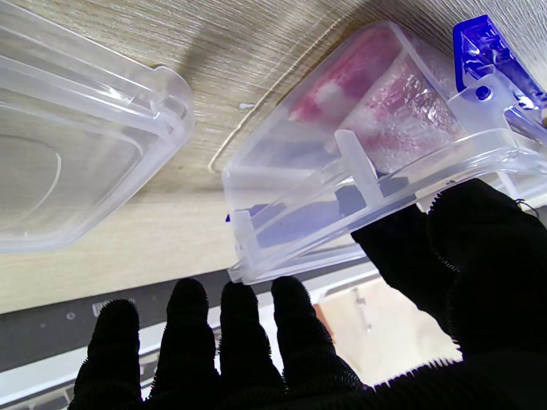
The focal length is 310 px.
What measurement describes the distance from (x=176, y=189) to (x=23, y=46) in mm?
116

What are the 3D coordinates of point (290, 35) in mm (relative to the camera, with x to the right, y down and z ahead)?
(6, -61, 112)

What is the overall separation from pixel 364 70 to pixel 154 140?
0.09 metres

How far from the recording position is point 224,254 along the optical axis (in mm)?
415

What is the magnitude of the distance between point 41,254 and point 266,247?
0.636ft

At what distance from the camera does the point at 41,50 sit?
8.7 cm

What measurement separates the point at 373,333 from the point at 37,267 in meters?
0.67

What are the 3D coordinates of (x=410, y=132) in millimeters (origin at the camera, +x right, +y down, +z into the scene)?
(45, -24, 105)

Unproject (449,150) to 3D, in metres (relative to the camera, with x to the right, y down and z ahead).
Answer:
(0.051, -0.016, 0.092)

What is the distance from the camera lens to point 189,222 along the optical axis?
259 millimetres

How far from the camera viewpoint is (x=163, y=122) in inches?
5.19

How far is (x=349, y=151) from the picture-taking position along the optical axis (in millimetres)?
110

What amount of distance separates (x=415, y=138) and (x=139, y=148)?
0.379ft

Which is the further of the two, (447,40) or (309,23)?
(447,40)

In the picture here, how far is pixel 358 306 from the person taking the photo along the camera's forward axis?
2.379 feet

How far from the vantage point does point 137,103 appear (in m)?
0.12

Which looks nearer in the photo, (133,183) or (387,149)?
(387,149)

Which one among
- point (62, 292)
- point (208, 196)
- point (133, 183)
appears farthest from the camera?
point (62, 292)

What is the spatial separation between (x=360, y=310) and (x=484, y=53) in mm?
687

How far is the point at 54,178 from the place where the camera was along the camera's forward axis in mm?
143

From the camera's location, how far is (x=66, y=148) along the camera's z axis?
5.03 inches

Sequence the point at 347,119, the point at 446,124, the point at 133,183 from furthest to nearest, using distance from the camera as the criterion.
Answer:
the point at 133,183, the point at 347,119, the point at 446,124

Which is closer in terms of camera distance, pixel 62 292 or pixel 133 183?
pixel 133 183
